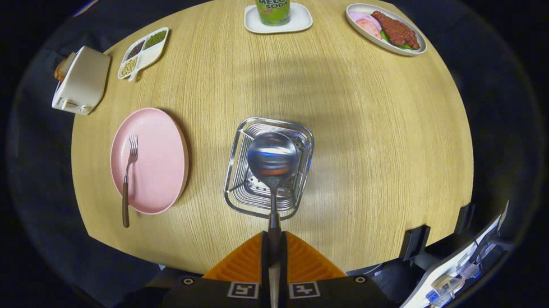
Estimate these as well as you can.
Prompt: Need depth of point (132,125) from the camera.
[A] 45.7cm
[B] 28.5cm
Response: B

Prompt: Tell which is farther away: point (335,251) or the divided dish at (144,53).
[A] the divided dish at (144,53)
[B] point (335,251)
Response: A

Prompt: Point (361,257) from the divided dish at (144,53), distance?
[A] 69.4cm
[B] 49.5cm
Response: A

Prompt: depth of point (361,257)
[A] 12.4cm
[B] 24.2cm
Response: B

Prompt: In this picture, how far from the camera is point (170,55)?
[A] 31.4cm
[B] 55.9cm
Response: A

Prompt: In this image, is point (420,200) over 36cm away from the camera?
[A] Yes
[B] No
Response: B

